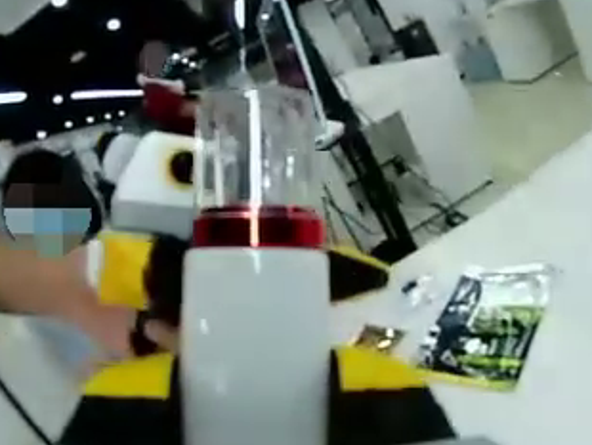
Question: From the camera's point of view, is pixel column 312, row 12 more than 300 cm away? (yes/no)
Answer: yes

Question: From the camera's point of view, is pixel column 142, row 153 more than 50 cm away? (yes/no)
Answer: no

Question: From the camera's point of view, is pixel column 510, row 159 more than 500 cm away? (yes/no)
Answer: no

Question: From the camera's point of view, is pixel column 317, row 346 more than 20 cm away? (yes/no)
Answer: no

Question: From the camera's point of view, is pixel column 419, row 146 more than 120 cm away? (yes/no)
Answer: yes

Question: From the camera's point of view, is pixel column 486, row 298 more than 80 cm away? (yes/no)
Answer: no

